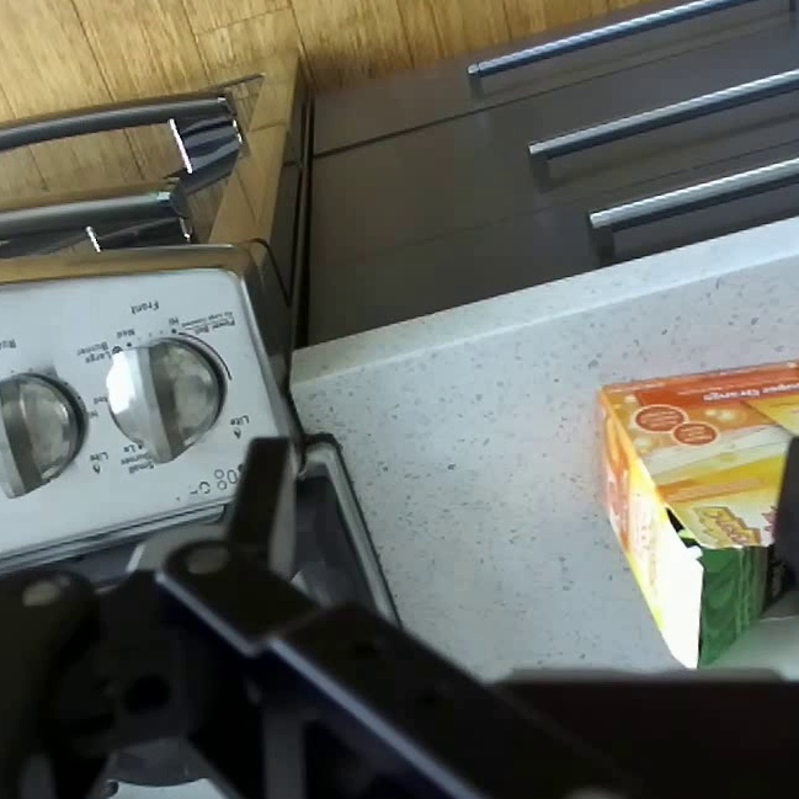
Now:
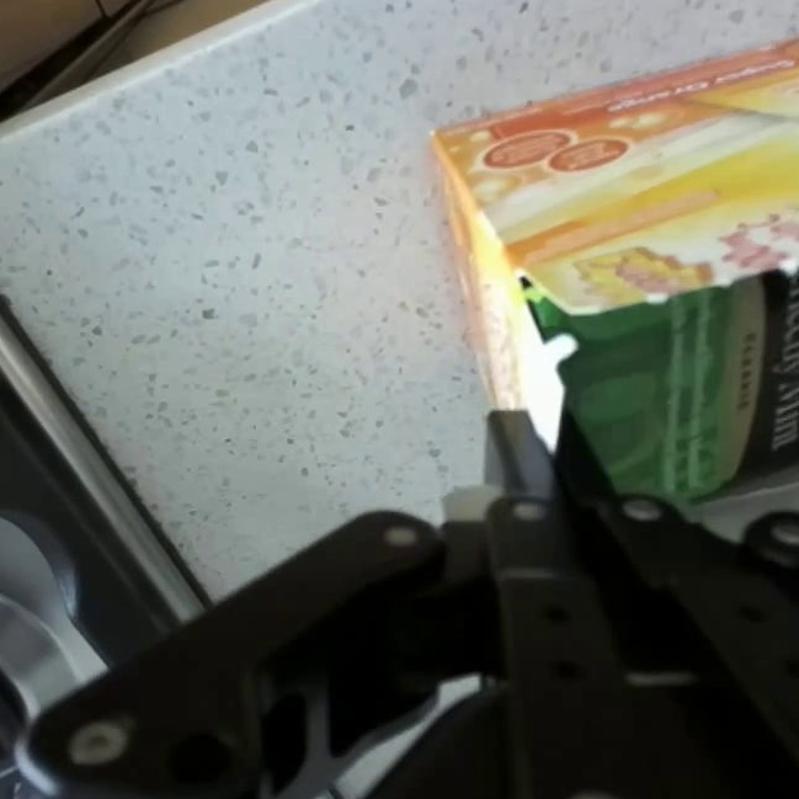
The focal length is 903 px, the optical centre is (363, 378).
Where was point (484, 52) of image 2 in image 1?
[638, 351]
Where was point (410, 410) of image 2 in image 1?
[552, 534]
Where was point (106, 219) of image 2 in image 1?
[409, 411]
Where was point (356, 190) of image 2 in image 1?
[551, 411]
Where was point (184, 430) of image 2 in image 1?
[417, 529]
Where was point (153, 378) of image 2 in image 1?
[408, 498]
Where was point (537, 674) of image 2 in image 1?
on the gripper
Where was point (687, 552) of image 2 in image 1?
on the gripper
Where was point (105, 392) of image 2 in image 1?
[379, 502]
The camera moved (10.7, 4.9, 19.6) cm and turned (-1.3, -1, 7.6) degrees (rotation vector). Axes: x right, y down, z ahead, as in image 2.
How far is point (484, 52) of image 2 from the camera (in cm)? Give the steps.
Same point in image 1: (638, 351)
Lens distortion: small
Without the rotation = (638, 351) rotated by (1.3, 1, -7.6) degrees = (648, 293)
Parallax in y = 293 - 52 = 241 px
Pixels from centre = 293 - 378 = -85 px
Depth = (focal length * move down - pixels from centre * move ahead) / parallax = (903 * 4.9 - (-85) * 19.6) / 241 = (4424.7 - (-1666)) / 241 = 6090.7 / 241 = 25.3 cm
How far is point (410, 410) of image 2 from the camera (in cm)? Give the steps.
Same point in image 1: (552, 534)
Lens distortion: small
Without the rotation = (552, 534) rotated by (1.3, 1, -7.6) degrees = (585, 486)
Parallax in x = 585 - 410 = 175 px
Pixels from centre = 585 - 363 = 222 px
Depth = (focal length * move right - pixels from centre * move ahead) / parallax = (903 * 10.7 - 222 * 19.6) / 175 = (9662.1 - 4351.2) / 175 = 5310.9 / 175 = 30.3 cm
